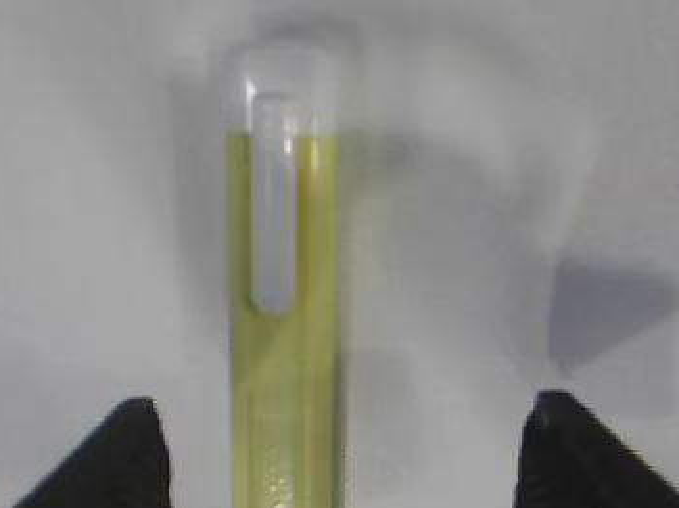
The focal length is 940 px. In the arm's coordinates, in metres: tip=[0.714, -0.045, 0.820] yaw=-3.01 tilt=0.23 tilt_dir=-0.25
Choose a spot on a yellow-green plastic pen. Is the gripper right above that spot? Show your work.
Yellow-green plastic pen: pixel (286, 432)
Spot straight below the gripper: (366, 339)
Gap right in the picture: about -0.011 m
Gap up in the picture: about -0.014 m
Picture right, in the arm's axes = (cos(yaw), sin(yaw)) = (cos(-3.01), sin(-3.01)) = (-0.991, -0.131)
Picture up, in the arm's axes = (-sin(yaw), cos(yaw)) = (0.131, -0.991)
Move = gap right * picture right + gap up * picture up = -0.011 * (-0.991, -0.131) + (-0.014) * (0.131, -0.991) = (0.009, 0.015) m
Goal = tip + move = (0.714, -0.045) + (0.009, 0.015) = (0.723, -0.030) m
Distance to move = sqrt(0.009^2 + 0.015^2) = 0.017 m
Lined up (within 0.02 m)? 0.017 < 0.02, so yes
